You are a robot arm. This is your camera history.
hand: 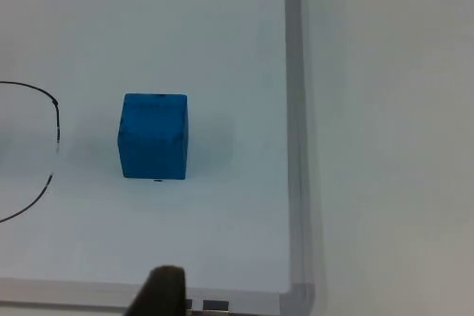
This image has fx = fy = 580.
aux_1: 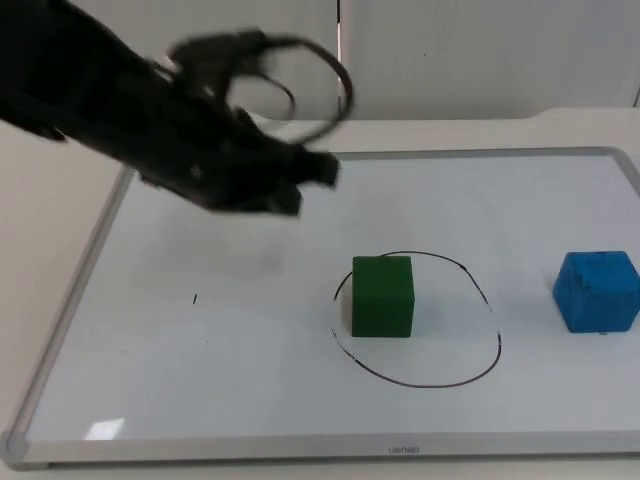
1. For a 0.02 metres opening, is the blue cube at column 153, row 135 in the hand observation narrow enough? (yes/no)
No
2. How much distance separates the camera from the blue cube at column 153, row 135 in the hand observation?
0.426 metres
